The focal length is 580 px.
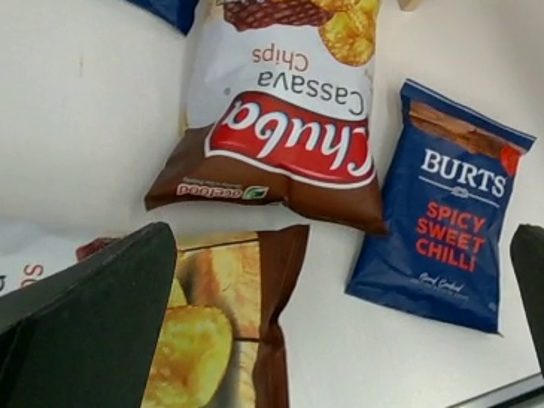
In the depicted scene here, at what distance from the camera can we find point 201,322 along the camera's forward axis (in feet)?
1.142

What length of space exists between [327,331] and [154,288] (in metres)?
0.323

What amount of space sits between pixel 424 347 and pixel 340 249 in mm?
104

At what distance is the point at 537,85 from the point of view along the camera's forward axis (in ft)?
1.877

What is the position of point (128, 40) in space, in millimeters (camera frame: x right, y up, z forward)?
(-112, 130, 472)

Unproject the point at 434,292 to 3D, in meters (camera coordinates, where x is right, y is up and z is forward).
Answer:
(0.130, -0.071, 0.457)

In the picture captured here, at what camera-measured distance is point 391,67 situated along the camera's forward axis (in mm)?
531

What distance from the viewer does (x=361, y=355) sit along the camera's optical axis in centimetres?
44.8

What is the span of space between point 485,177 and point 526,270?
1.203 ft

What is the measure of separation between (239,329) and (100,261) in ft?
0.794

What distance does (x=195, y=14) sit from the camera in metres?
0.493

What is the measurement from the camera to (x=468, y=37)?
566 millimetres

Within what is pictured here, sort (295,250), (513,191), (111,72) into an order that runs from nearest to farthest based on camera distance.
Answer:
(295,250)
(111,72)
(513,191)

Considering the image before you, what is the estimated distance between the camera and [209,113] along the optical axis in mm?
426

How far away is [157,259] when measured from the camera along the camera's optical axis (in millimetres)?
142

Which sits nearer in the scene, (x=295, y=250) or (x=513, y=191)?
(x=295, y=250)

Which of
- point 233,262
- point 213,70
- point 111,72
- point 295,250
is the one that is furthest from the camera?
point 111,72

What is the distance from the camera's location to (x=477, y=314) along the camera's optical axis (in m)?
0.463

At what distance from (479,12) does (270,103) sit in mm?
310

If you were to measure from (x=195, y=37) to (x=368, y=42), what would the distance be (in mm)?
145

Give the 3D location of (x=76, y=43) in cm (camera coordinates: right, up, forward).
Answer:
(-14.8, 12.3, 46.0)

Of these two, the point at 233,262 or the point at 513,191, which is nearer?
the point at 233,262

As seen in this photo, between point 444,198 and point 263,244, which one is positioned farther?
point 444,198
